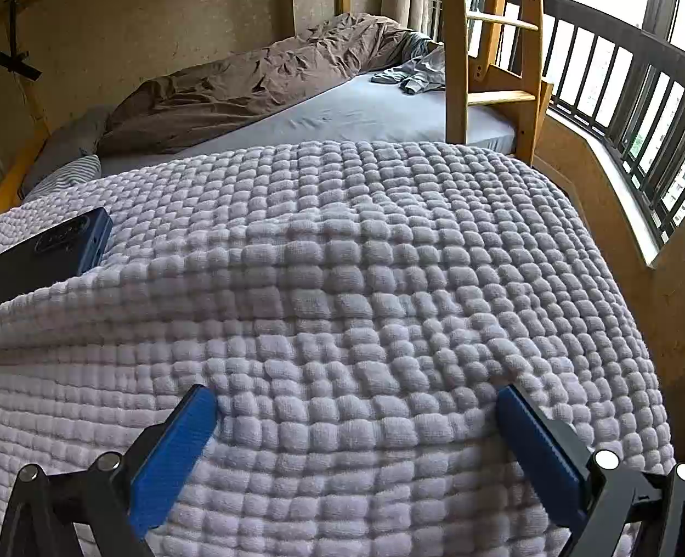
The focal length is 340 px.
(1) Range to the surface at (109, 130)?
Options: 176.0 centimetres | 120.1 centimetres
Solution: 120.1 centimetres
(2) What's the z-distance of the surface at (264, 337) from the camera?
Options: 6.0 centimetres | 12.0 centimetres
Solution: 12.0 centimetres
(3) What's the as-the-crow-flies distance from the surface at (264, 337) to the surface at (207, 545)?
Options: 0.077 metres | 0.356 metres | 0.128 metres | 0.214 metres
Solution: 0.077 metres
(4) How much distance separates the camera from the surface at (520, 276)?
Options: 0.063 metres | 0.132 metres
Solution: 0.132 metres
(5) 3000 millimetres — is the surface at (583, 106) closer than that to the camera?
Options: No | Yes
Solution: Yes
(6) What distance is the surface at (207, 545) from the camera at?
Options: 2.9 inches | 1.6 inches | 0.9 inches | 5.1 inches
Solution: 2.9 inches
